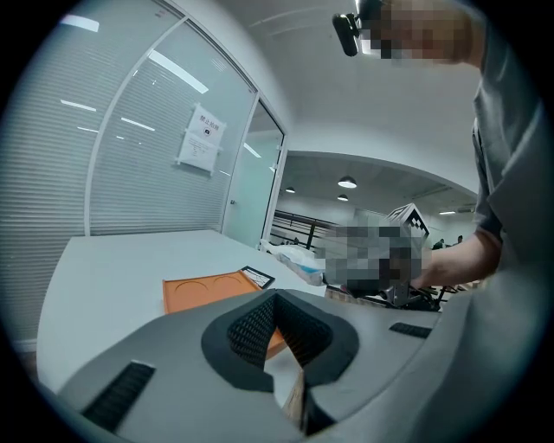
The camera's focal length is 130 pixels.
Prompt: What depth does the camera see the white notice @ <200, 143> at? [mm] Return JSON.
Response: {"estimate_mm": 845}

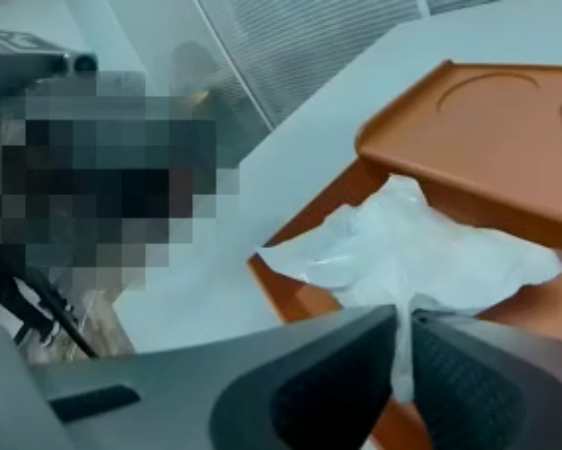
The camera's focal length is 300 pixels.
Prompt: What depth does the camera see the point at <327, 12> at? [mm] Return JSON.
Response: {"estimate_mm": 929}

